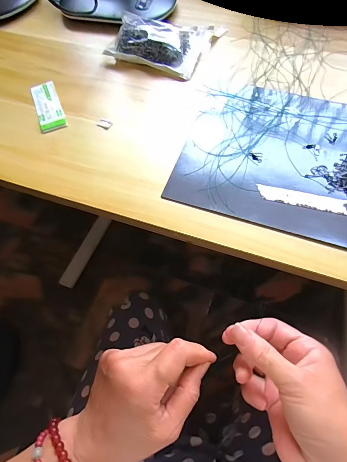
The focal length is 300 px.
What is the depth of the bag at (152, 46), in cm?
42.6
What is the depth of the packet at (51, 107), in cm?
38.8
